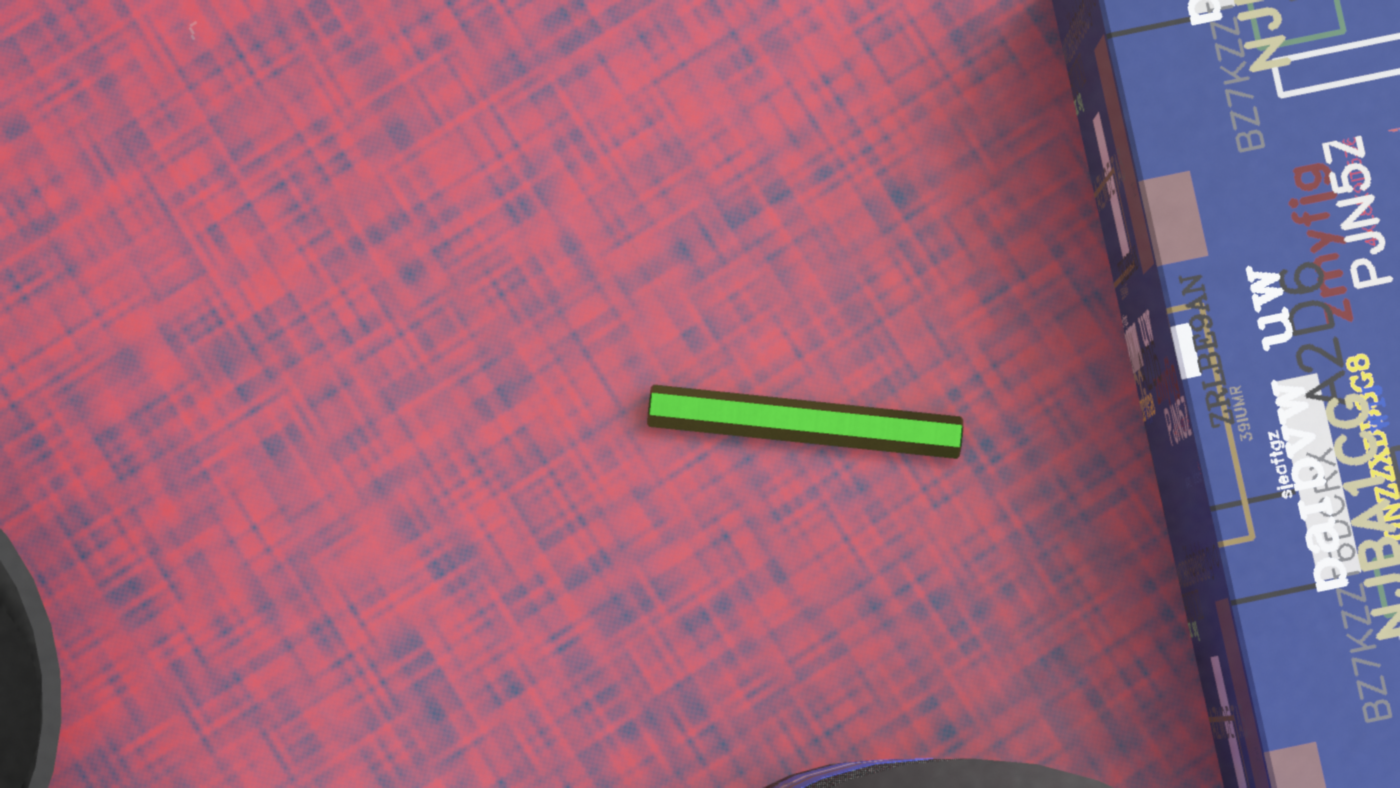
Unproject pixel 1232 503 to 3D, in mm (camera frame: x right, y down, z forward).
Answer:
(89, 18, 629)

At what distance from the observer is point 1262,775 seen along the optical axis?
63.2 centimetres

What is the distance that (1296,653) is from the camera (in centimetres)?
62.6

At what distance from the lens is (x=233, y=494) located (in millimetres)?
686

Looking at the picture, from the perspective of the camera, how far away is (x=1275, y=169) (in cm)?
63.4

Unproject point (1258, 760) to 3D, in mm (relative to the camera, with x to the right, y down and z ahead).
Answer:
(94, 62, 633)

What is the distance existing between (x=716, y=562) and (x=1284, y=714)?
0.375 ft

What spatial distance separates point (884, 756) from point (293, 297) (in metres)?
0.137

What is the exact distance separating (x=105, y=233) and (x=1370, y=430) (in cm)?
23.3

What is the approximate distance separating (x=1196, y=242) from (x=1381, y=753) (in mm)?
91

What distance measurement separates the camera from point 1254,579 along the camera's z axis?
628mm

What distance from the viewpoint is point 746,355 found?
0.690m

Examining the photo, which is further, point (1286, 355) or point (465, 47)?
point (465, 47)

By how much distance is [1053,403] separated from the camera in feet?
2.260

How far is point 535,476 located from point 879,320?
69 mm

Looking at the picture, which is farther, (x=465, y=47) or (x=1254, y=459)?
(x=465, y=47)

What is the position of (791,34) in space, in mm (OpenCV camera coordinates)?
(17, -67, 695)

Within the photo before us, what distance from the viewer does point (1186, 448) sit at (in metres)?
0.642

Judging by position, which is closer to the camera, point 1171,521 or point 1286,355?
point 1286,355

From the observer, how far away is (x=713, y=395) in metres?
0.683
